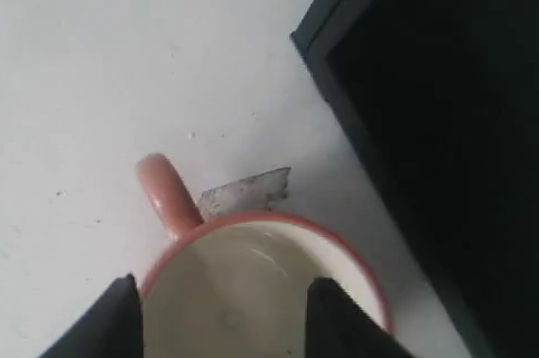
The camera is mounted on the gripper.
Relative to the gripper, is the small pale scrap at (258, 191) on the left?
no
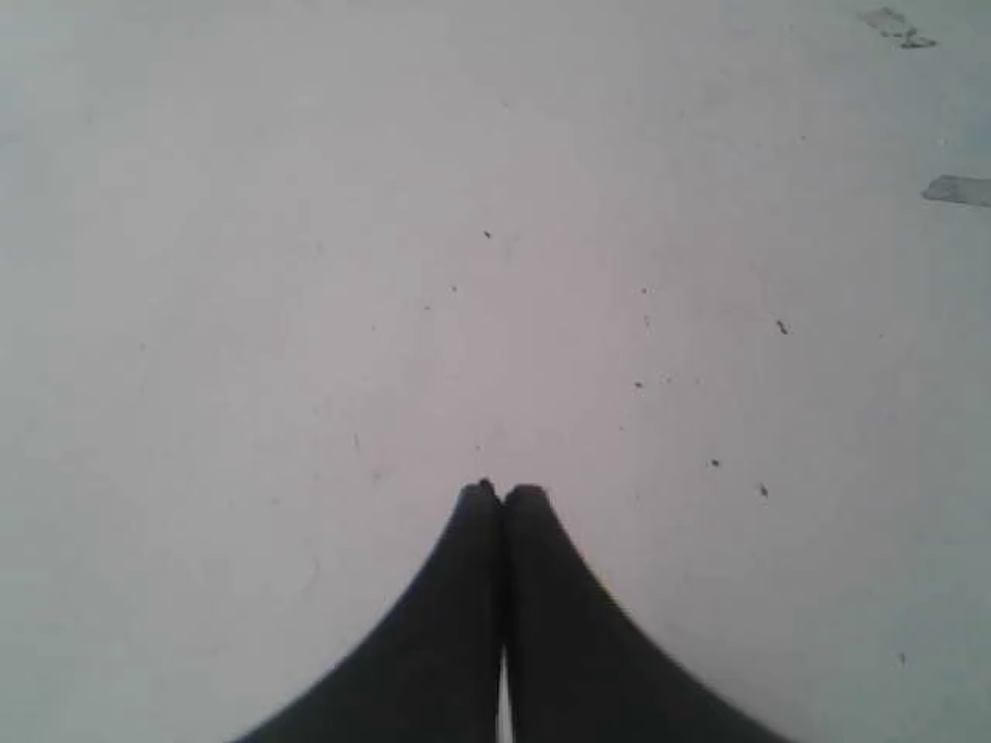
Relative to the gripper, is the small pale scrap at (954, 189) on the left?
no
